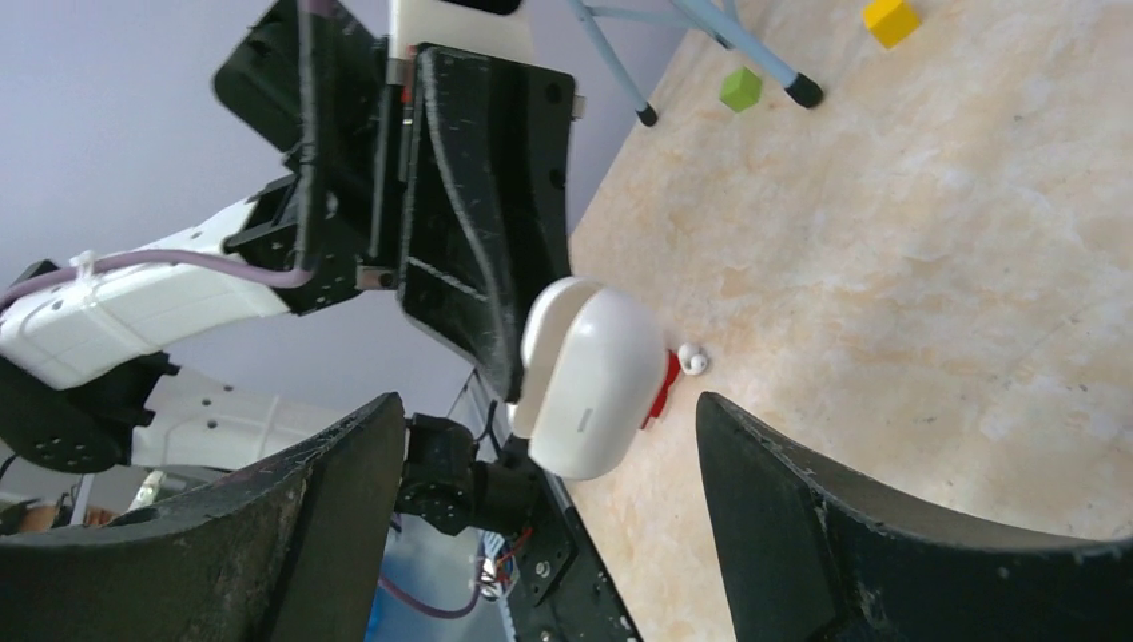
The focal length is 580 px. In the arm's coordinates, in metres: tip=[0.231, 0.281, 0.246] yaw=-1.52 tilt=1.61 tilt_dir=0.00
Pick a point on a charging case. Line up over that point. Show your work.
Charging case: at (596, 355)
Spot straight below the gripper: (982, 591)
Offset right in the image ≈ 0.011 m (measured in the arm's xy plane; from this camera angle, the point appears left of the landing spot)
Offset up in the image ≈ 0.013 m
Image right, in the arm's axes = (cos(yaw), sin(yaw)) = (cos(-1.52), sin(-1.52)) = (0.051, -0.999)
Image up, in the arm's axes = (-sin(yaw), cos(yaw)) = (0.999, 0.051)
Move = offset right * image right + offset up * image up = 0.011 * (0.051, -0.999) + 0.013 * (0.999, 0.051) = (0.014, -0.010) m
Target = tip + move = (0.231, 0.281) + (0.014, -0.010) = (0.245, 0.271) m
Length of the move = sqrt(0.014^2 + (-0.010)^2) = 0.017 m
Lined up before the move (within 0.02 m)? 0.017 < 0.02, so yes
